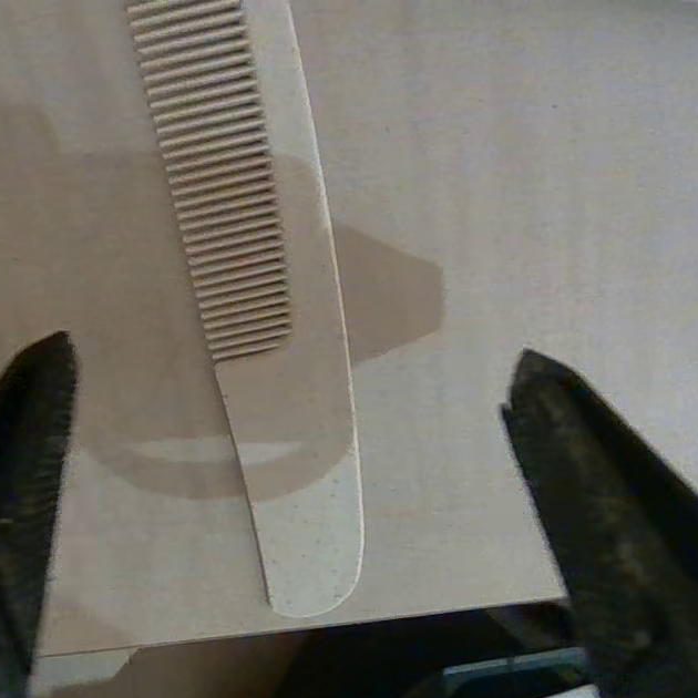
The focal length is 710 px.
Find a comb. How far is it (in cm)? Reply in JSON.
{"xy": [217, 45], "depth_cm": 12.1}
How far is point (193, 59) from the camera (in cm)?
12.2
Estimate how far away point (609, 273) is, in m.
0.14
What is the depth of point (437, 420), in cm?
15.2
